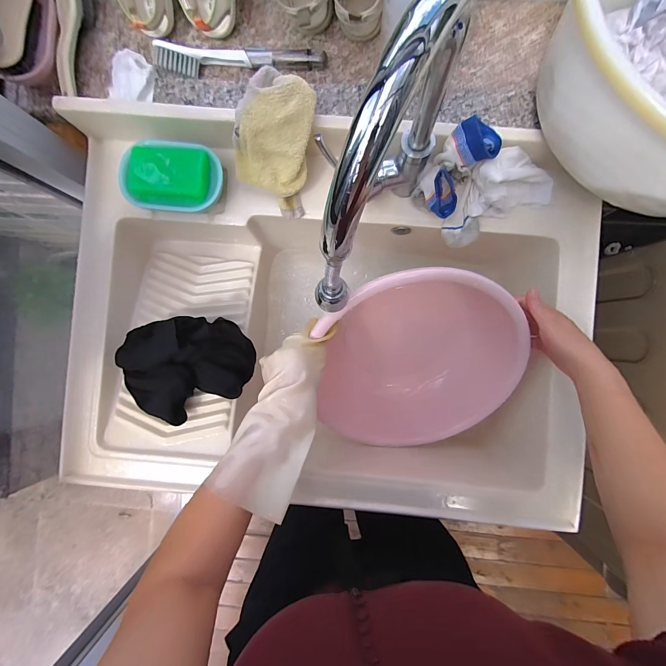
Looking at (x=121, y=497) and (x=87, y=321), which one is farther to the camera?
(x=121, y=497)

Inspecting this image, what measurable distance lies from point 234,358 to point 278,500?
216mm

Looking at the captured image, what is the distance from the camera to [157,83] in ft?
1.56

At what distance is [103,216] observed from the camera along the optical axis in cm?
51.5

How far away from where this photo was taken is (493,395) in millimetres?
523

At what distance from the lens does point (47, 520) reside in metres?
1.77

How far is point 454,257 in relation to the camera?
2.383ft

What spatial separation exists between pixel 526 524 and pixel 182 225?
750 mm

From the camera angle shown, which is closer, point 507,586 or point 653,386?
point 653,386

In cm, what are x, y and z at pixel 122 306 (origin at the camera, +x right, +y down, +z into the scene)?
(-34.2, -4.3, 53.6)

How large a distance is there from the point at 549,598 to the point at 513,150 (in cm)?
153.3

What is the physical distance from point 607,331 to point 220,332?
640 mm

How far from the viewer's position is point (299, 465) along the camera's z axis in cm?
38.9

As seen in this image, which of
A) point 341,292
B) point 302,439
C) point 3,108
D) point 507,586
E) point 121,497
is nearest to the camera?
point 341,292

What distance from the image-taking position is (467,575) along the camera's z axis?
23.37 inches

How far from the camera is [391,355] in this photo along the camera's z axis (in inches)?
22.89

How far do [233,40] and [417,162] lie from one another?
0.35 metres

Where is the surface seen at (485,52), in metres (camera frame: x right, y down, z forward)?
(0.224, -0.411, 0.483)

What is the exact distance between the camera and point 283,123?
0.40 metres

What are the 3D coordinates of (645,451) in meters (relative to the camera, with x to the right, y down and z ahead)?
(0.341, 0.129, 0.360)

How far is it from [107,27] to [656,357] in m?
0.95

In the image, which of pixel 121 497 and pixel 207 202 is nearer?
pixel 207 202

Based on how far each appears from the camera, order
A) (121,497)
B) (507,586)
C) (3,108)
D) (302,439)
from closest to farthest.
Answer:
(302,439) → (3,108) → (507,586) → (121,497)
